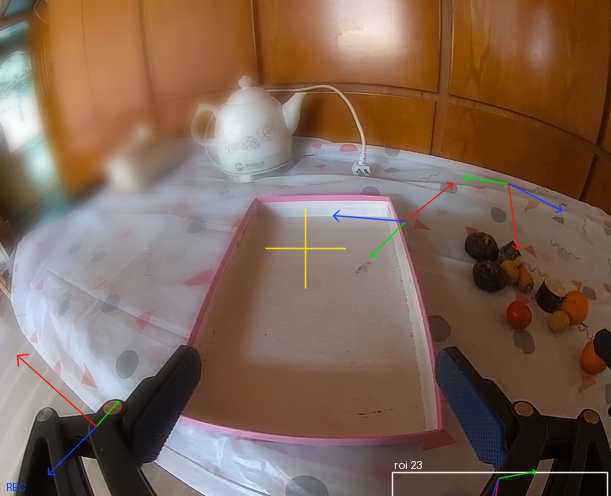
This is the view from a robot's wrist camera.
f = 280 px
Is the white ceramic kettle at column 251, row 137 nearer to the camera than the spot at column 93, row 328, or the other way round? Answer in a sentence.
That's the spot at column 93, row 328.
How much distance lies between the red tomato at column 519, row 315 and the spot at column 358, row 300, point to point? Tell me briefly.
Around 172 mm, point to point.
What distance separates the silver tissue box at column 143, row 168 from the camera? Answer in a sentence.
Its depth is about 544 mm.
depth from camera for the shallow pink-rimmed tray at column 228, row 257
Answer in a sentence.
It's 299 mm away.
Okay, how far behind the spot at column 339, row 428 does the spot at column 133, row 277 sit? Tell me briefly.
154 mm behind.
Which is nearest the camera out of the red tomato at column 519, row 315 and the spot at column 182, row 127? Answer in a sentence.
That would be the red tomato at column 519, row 315.
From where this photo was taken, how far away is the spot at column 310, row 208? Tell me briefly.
Looks like 390 mm.
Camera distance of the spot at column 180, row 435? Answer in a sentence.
I'd estimate 178 mm.
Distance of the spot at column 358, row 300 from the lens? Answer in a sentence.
It's 269 mm away.
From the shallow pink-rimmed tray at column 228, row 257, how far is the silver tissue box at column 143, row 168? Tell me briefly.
Estimated: 423 mm.
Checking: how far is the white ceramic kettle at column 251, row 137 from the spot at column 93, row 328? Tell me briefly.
Just about 393 mm.
